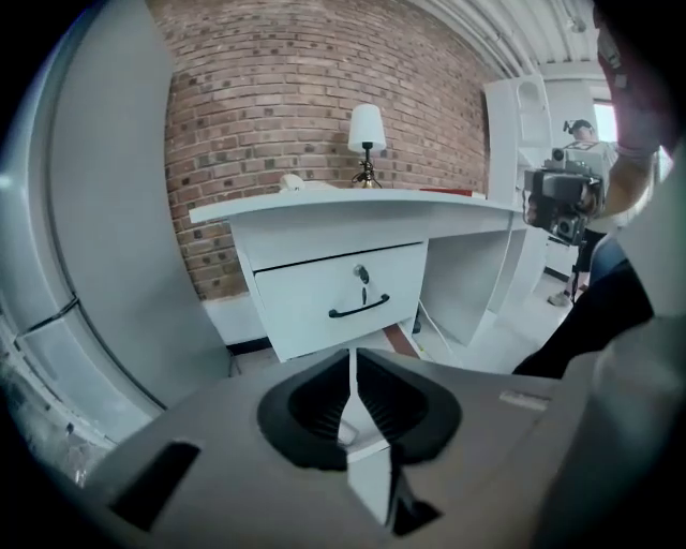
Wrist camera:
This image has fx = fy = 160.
Point (251, 167) or the black handle at (353, 312), farther from camera? Point (251, 167)
distance the lamp at (367, 133) and the black handle at (353, 312)
Answer in mm. 661 mm
What's the distance to the lamp at (367, 133) from the camera position in mm? 515 mm
Measure point (258, 278) to point (458, 302), straight line. Answer in mm. 967 mm
How far does point (347, 154) lie from the point of view of this shot in mm? 671 mm
